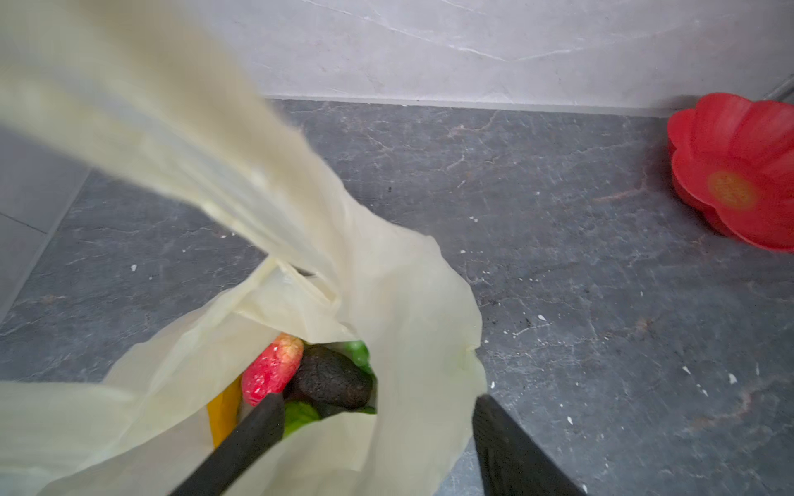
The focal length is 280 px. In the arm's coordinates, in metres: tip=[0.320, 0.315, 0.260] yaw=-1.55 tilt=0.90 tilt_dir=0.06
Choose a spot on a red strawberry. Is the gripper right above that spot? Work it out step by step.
Red strawberry: at (271, 371)
Spot straight below the gripper: (387, 392)
Gap right in the image ~ -0.111 m
Gap up in the image ~ 0.019 m
Image right, in the arm's axes = (cos(yaw), sin(yaw)) = (cos(-1.55), sin(-1.55)) = (0.021, -1.000)
Image up, in the arm's axes = (-sin(yaw), cos(yaw)) = (1.000, 0.021)
Move = gap right * image right + gap up * image up = -0.111 * (0.021, -1.000) + 0.019 * (1.000, 0.021) = (0.017, 0.111) m
New position = tip + move = (0.320, 0.315) + (0.017, 0.111) = (0.337, 0.426) m
Distance to move = sqrt(0.017**2 + 0.111**2) = 0.112 m
Lined up (within 0.02 m)? 0.112 >= 0.02, so no
